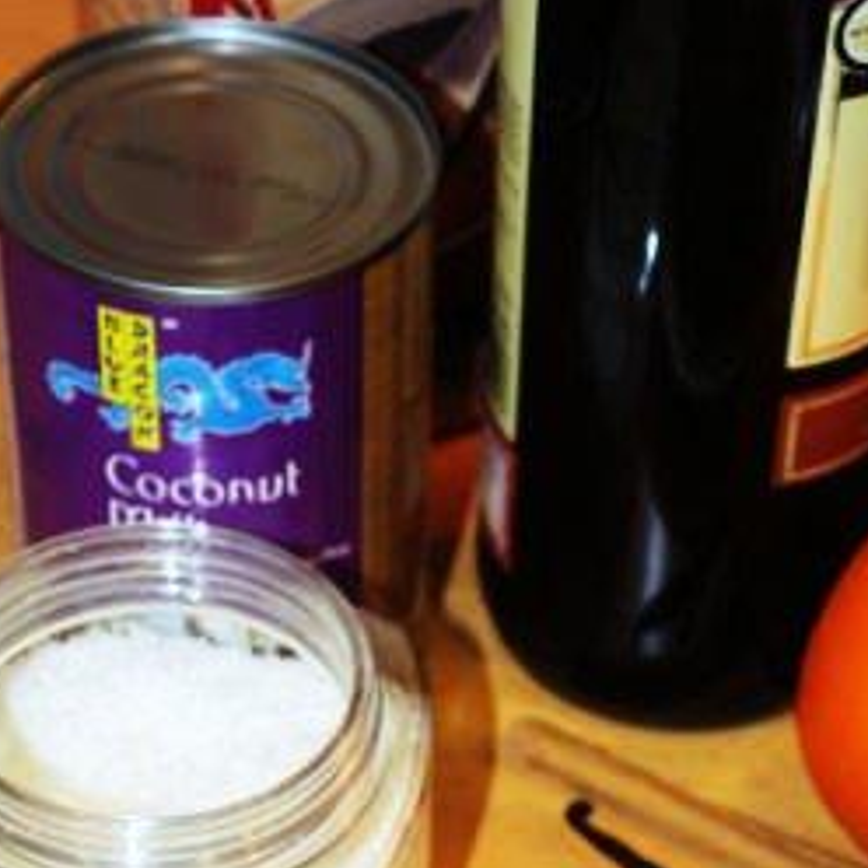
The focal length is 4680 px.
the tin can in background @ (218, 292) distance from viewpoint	0.75 metres
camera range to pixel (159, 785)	0.76 metres
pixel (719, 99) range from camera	0.75 metres
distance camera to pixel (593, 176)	0.77 metres
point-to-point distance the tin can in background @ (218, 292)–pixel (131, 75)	0.07 metres
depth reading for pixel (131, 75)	0.80 metres
